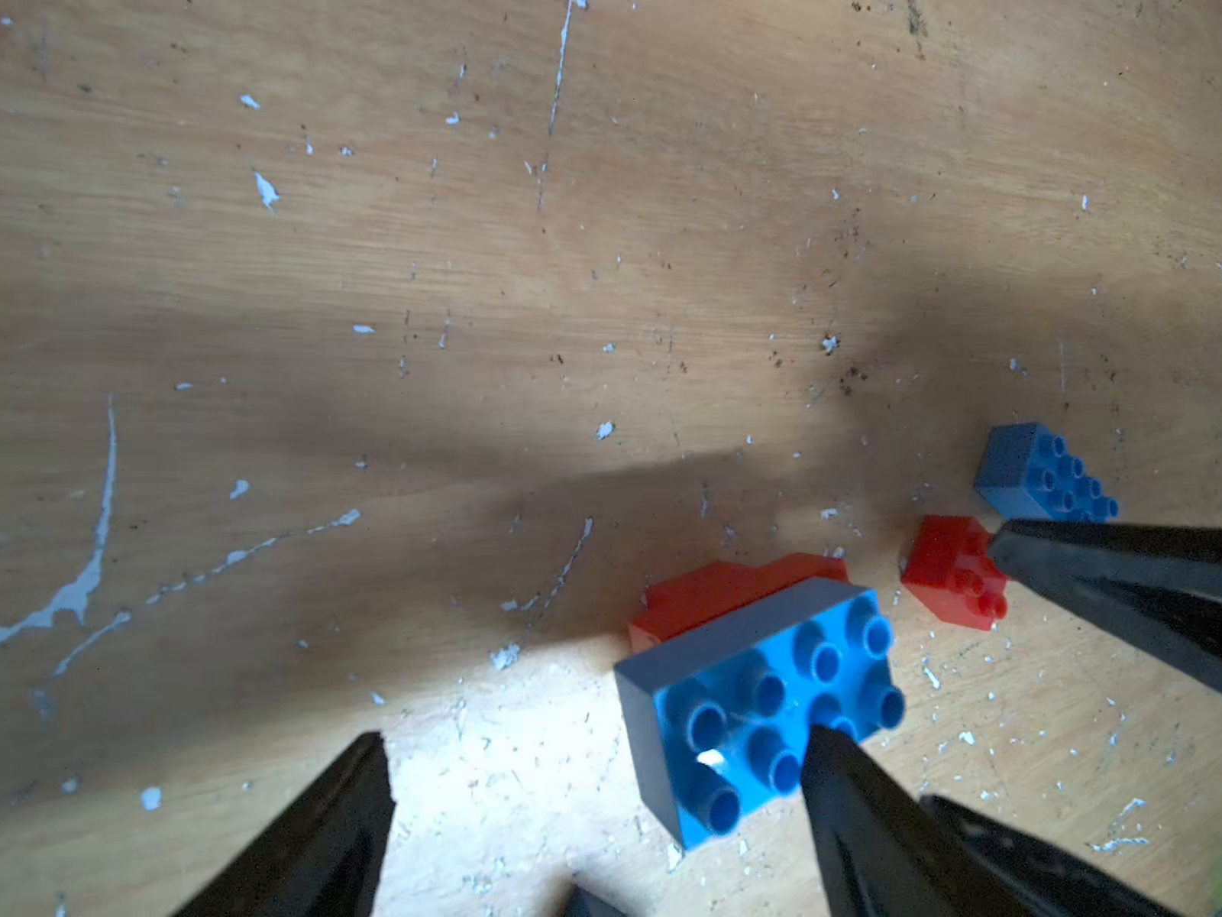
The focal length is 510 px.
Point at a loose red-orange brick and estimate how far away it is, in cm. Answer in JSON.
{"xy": [949, 580], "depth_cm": 19.7}
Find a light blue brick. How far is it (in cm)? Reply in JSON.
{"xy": [766, 700], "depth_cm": 11.2}
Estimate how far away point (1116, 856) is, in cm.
26.9
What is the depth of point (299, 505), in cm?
13.0
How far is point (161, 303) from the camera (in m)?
0.120
